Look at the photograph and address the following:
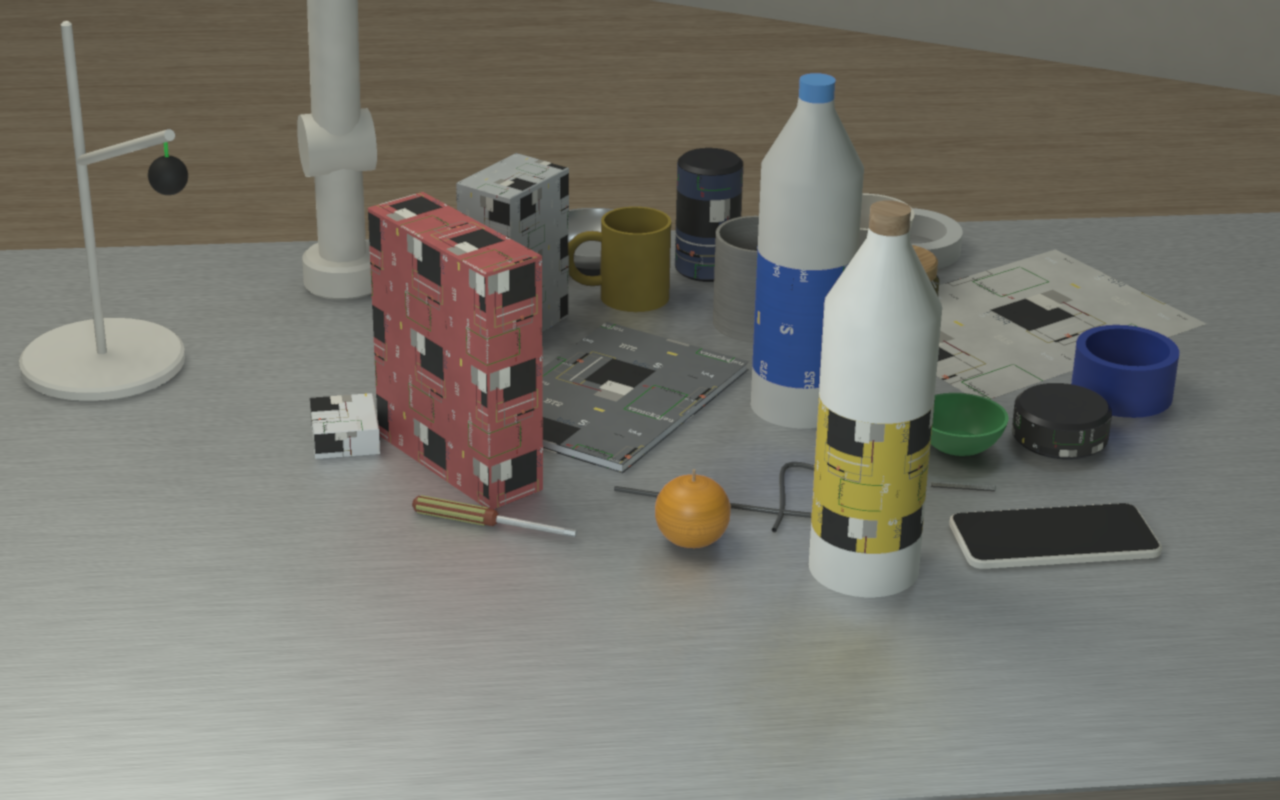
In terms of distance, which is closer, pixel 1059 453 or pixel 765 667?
pixel 765 667

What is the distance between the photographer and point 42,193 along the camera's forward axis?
4453 mm

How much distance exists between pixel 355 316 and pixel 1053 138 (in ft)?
9.592

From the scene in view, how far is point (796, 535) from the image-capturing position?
182.5 cm

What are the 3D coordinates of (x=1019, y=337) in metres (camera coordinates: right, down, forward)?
(0.366, -0.060, 2.153)

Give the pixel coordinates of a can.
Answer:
(1061,421)

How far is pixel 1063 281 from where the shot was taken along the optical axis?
7.438 ft

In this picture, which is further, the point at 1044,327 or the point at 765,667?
the point at 1044,327

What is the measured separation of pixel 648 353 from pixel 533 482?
26.4cm

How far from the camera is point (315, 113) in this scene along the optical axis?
83.81 inches

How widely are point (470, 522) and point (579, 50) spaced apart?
3.550m

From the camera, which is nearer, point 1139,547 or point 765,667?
point 765,667

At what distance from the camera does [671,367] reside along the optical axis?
206.5 centimetres

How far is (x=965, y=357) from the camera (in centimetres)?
211.3

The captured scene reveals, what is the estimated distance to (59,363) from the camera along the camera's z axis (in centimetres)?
204.2

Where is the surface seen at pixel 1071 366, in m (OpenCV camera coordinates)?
(0.406, -0.032, 2.100)

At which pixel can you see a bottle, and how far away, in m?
(802, 251), 1.905 m

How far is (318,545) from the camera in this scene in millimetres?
1800

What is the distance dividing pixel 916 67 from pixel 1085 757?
3.778 metres
